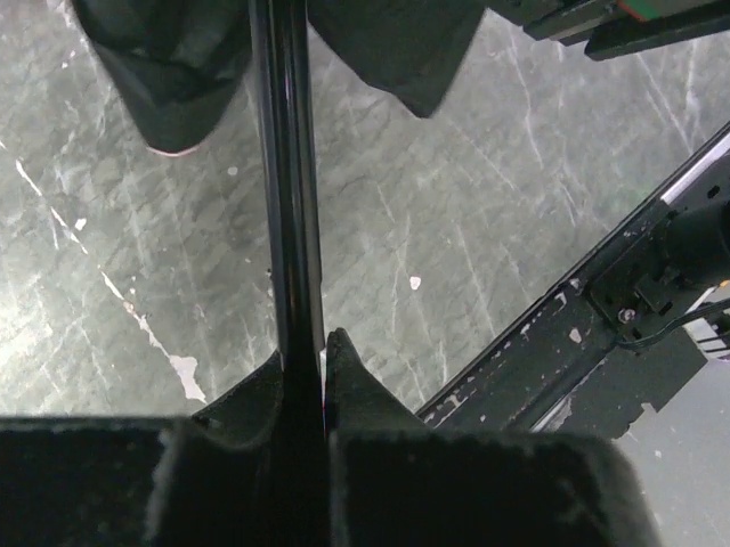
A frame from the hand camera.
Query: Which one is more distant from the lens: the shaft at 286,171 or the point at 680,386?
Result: point at 680,386
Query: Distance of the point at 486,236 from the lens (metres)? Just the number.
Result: 0.395
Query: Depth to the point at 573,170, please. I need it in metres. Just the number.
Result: 0.421
